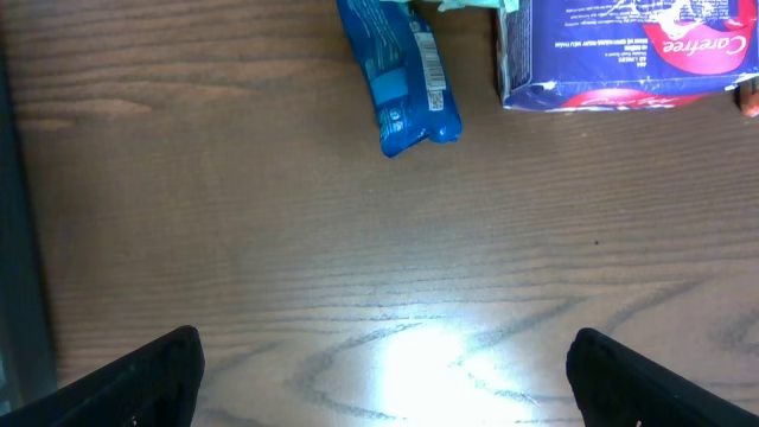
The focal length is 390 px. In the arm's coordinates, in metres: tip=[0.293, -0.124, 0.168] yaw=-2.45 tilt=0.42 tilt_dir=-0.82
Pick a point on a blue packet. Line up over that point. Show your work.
Blue packet: pixel (388, 31)
Going straight down, the gripper lands at: (388, 253)
Offset right in the picture ≈ 0.000 m
Offset up in the picture ≈ 0.141 m
Picture right, in the arm's axes = (cos(yaw), sin(yaw)) = (cos(-2.45), sin(-2.45)) = (-0.770, -0.638)
Picture up, in the arm's axes = (-sin(yaw), cos(yaw)) = (0.638, -0.770)
Move = offset right · picture right + offset up · picture up = 0.000 · (-0.770, -0.638) + 0.141 · (0.638, -0.770) = (0.090, -0.109) m
Goal = tip + move = (0.293, -0.124) + (0.090, -0.109) = (0.383, -0.233) m
Distance to move = √(0.090² + (-0.109)²) = 0.141 m
Lined up to begin with (within 0.02 m)? 0.141 ≥ 0.02, so no
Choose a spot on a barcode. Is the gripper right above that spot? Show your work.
Barcode: pixel (428, 49)
Going straight down, the gripper lands at: (388, 253)
Offset right in the picture ≈ 0.024 m
Offset up in the picture ≈ 0.129 m
Picture right, in the arm's axes = (cos(yaw), sin(yaw)) = (cos(-2.45), sin(-2.45)) = (-0.770, -0.638)
Picture up, in the arm's axes = (-sin(yaw), cos(yaw)) = (0.638, -0.770)
Move = offset right · picture right + offset up · picture up = 0.024 · (-0.770, -0.638) + 0.129 · (0.638, -0.770) = (0.064, -0.115) m
Goal = tip + move = (0.293, -0.124) + (0.064, -0.115) = (0.357, -0.239) m
Distance to move = √(0.064² + (-0.115)²) = 0.132 m
Lined up (within 0.02 m)? 0.132 ≥ 0.02, so no
